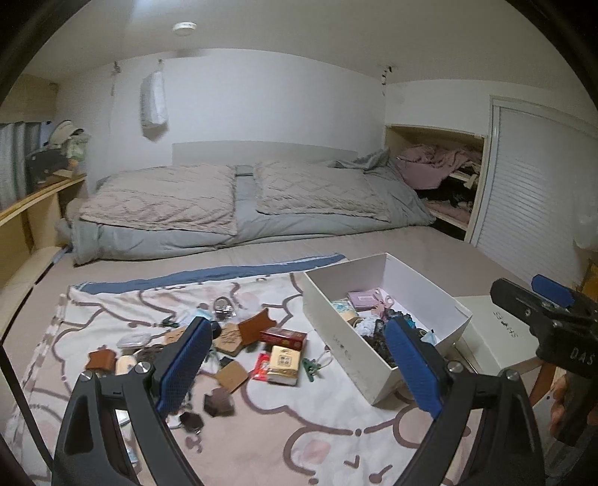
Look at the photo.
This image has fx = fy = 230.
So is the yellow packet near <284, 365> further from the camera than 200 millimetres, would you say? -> yes
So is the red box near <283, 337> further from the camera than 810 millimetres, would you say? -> no
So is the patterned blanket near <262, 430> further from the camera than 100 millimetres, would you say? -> yes
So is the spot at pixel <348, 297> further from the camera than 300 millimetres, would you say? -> yes
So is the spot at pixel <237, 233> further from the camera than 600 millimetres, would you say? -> yes
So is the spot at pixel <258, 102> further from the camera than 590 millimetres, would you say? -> yes
